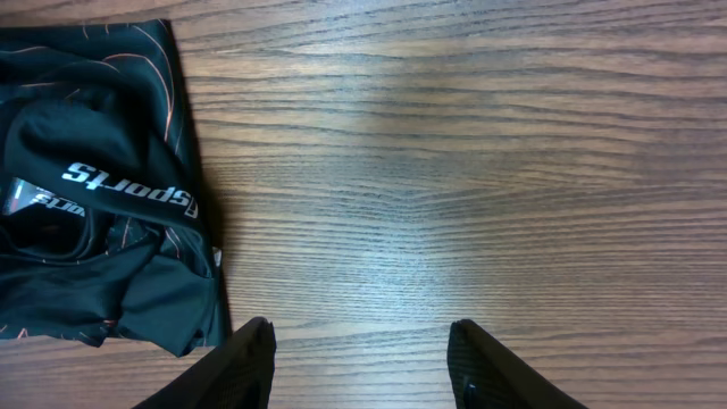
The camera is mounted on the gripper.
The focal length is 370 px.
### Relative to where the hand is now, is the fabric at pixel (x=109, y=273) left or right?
Left.

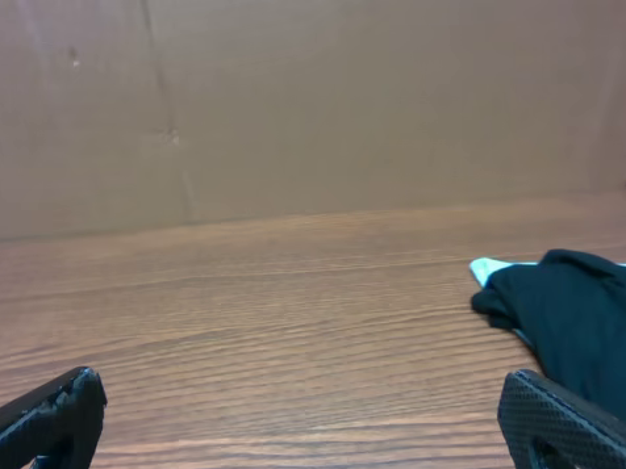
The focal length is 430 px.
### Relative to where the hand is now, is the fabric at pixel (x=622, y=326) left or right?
Right.

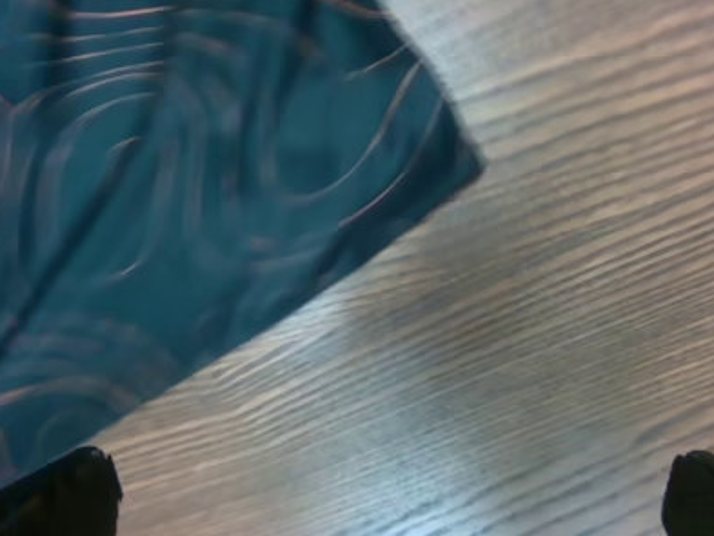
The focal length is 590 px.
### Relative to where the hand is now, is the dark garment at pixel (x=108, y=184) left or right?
Left.

